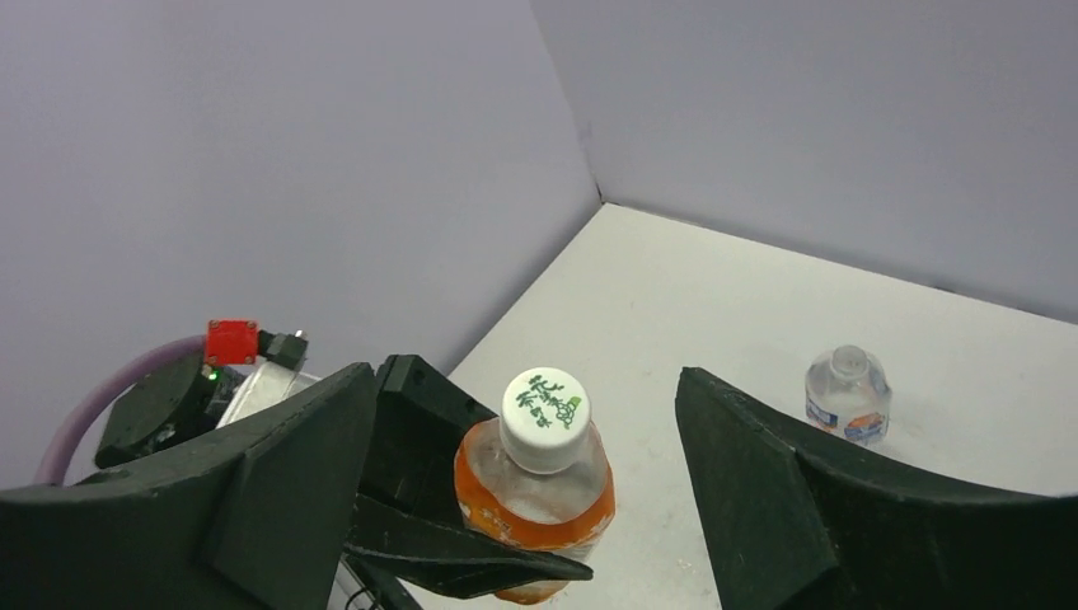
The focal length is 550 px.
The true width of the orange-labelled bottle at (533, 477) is 2.4 in.
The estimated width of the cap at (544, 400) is 1.1 in.
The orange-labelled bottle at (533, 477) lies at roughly 7.7 in from the camera.
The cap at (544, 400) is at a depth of 7.1 in.
